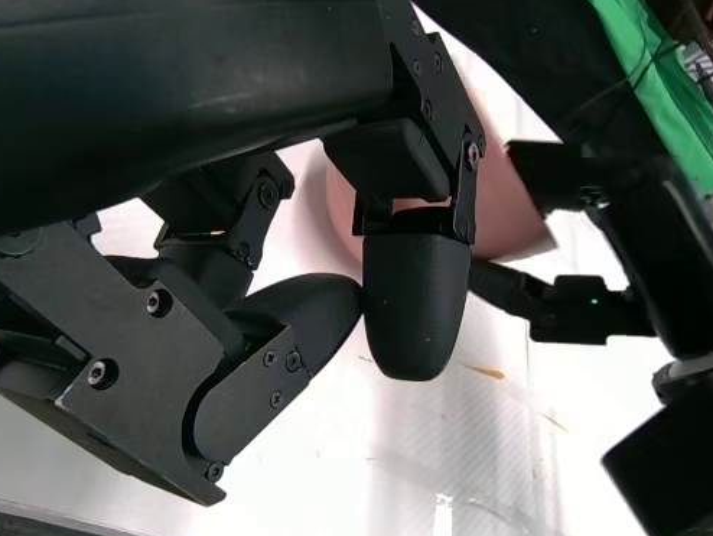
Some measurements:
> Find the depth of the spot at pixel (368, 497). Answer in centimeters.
28.4 cm
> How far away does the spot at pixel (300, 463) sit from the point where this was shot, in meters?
0.267 m
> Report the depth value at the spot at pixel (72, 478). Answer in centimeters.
20.6 cm
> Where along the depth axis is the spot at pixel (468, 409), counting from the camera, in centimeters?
35.9 cm
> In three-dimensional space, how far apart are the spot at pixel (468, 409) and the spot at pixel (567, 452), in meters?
0.113 m
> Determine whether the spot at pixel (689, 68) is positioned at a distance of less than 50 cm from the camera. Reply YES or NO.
NO
